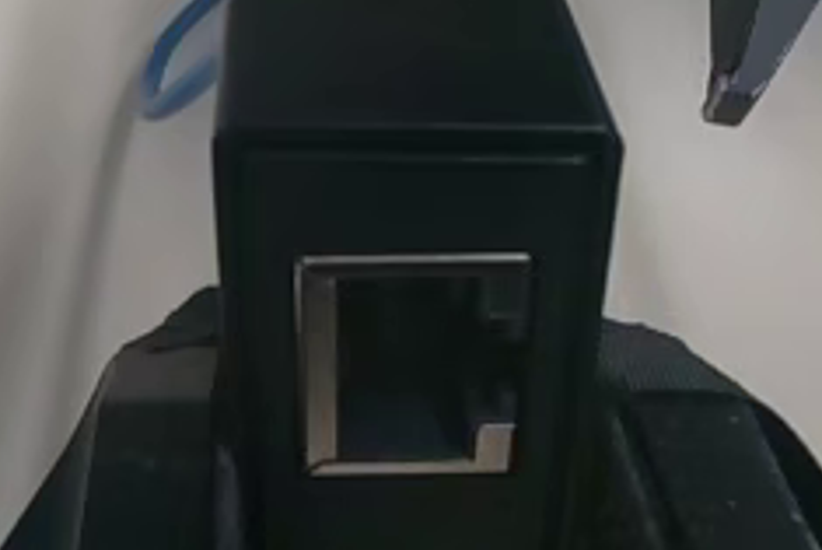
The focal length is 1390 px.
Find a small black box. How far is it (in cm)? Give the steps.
Position in the image: (417, 152)
Opposite edges: (229, 336), (596, 336)
Size in the image = 596 - 229 = 367 px
Actual size ≈ 1.9 cm
Depth = focal length × actual size / size in the image = 1390 × 1.9 / 367 = 7.2 cm
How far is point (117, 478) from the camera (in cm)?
7.2
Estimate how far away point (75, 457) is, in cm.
7.5
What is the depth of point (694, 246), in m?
0.32
